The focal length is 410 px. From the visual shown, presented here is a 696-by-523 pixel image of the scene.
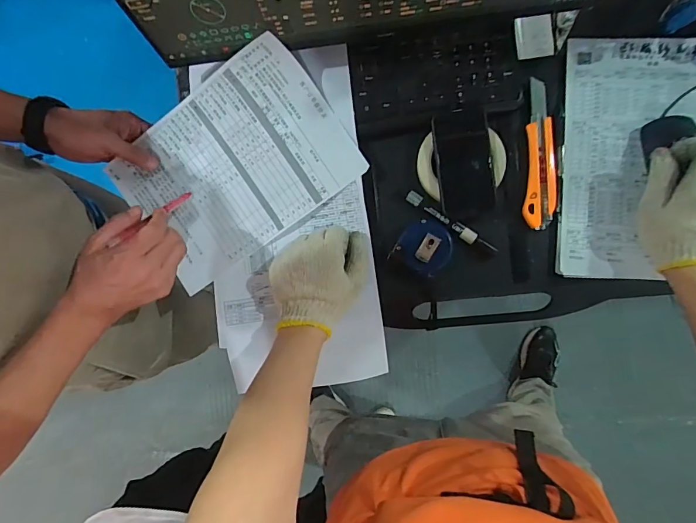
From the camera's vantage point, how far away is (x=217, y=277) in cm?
55.8

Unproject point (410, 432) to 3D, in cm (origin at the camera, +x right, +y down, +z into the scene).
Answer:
(10.0, 27.2, 66.0)

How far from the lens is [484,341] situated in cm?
139.9

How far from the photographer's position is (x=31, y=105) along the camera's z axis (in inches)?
19.01

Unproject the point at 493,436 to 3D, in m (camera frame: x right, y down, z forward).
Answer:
(0.214, 0.257, 0.609)

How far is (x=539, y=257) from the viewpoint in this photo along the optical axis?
527mm

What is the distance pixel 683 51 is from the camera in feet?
1.659

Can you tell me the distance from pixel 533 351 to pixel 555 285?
942mm

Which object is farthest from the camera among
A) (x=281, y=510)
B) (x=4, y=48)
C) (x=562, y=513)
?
(x=4, y=48)

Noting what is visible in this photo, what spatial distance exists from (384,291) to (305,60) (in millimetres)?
315

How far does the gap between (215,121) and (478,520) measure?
538 mm

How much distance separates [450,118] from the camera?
52.4 centimetres

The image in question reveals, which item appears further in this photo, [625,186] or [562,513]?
[625,186]

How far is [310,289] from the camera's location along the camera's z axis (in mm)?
491

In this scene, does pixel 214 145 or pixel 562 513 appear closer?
pixel 562 513

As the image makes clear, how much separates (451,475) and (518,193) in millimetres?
355

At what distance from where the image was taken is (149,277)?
18.06 inches

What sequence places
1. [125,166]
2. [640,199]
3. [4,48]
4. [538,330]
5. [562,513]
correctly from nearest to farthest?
[562,513], [640,199], [125,166], [538,330], [4,48]

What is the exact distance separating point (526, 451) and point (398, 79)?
0.494m

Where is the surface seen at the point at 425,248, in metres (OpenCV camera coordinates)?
(0.095, -0.016, 0.510)

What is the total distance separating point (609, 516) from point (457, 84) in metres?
0.551

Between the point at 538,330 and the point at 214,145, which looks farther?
the point at 538,330

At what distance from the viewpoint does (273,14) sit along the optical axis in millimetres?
450
